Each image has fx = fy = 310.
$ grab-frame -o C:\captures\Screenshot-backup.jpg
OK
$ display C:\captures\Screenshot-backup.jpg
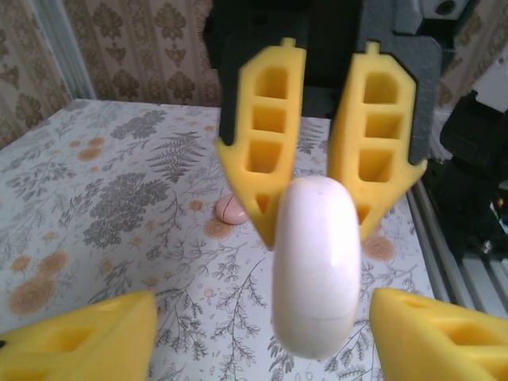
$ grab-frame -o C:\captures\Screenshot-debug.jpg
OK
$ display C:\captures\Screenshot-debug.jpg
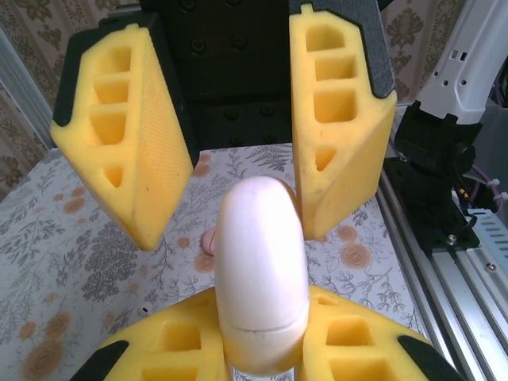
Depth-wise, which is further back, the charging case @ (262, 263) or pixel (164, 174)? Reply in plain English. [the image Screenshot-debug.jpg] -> Of the charging case @ (262, 263) and pixel (164, 174), the one sitting further away is pixel (164, 174).
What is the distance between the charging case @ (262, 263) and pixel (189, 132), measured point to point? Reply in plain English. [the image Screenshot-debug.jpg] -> The straight-line distance between the charging case @ (262, 263) and pixel (189, 132) is 8.9 centimeters.
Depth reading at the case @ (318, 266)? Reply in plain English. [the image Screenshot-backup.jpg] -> The z-distance from the camera to the case @ (318, 266) is 6.8 centimeters.
